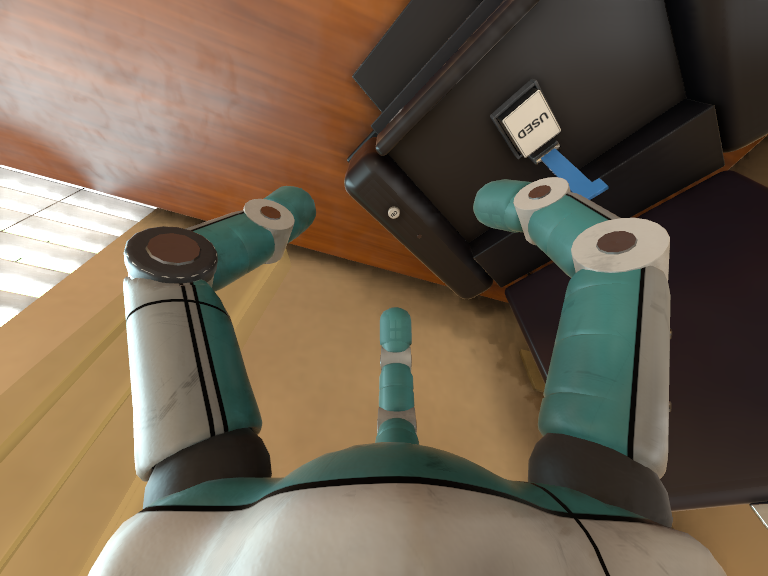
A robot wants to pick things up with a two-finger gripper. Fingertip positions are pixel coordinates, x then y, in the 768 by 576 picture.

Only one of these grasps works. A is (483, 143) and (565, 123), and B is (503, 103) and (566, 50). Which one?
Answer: A

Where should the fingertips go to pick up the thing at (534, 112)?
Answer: [[494, 145], [552, 98]]

